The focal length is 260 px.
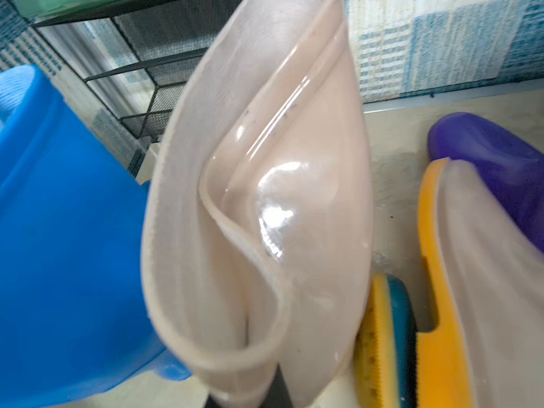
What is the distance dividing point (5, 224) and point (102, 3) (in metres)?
0.221

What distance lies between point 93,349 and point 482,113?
504 millimetres

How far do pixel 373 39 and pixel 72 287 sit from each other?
450 millimetres

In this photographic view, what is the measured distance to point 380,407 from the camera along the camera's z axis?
0.184 m

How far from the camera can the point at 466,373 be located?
175 mm

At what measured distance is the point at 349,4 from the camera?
0.352 metres

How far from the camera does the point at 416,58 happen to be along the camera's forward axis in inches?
15.85

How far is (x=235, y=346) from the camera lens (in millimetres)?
78

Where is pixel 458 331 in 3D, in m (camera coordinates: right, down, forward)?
(0.123, 0.079, 0.188)

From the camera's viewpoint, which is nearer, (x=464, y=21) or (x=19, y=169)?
(x=19, y=169)

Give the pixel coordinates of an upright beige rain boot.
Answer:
(267, 189)

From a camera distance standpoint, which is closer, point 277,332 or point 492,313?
point 277,332

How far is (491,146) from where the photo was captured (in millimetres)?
302

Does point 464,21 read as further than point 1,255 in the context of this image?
Yes

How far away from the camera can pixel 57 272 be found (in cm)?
12.8

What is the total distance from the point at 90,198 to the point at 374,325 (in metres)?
0.216

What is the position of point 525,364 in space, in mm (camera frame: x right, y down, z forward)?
(147, 87, 169)

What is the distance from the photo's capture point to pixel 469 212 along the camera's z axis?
22.3cm
